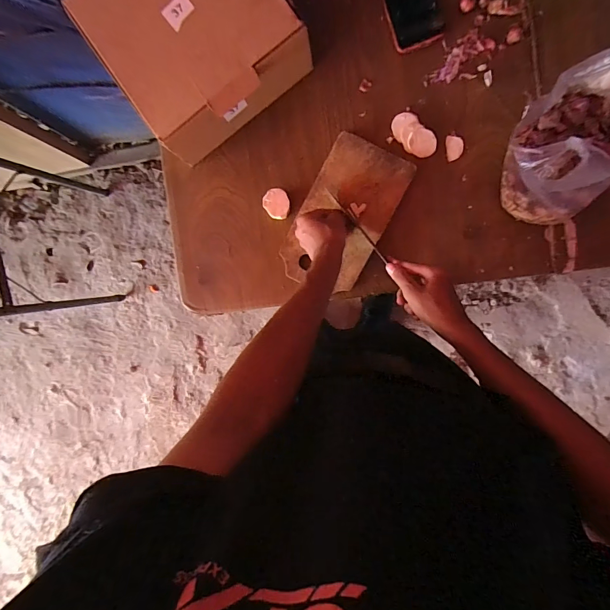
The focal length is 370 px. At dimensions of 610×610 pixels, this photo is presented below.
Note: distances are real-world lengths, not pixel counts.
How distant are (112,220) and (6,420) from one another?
1005mm

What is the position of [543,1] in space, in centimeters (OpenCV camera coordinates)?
(37.7, -47.9, 58.1)

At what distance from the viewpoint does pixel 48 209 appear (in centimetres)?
152.9

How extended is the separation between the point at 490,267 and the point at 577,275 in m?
0.945

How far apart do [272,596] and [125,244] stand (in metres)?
1.532

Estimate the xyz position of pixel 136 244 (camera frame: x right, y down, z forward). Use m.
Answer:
(-0.668, -0.240, 1.459)

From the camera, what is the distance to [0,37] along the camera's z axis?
0.865 meters

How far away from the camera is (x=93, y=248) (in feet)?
5.001

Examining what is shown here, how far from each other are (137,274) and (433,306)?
4.238ft

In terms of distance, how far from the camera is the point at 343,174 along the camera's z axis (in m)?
0.595

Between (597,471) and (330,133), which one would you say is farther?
(330,133)

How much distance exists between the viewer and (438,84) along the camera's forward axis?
0.584 m

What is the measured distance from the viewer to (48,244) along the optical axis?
151.5 cm

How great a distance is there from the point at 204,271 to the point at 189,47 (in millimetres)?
331

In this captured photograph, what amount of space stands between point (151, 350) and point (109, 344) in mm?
191

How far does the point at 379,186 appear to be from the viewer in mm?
591

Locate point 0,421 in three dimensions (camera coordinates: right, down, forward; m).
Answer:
(-1.328, 0.507, 1.607)

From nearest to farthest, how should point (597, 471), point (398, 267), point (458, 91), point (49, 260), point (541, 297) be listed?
point (597, 471), point (398, 267), point (458, 91), point (541, 297), point (49, 260)

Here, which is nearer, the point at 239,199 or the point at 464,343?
the point at 464,343

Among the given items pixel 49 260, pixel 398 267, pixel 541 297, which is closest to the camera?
pixel 398 267

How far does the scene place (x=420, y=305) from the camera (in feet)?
1.579

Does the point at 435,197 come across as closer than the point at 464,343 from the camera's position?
No

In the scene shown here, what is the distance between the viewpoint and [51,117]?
49.66 inches
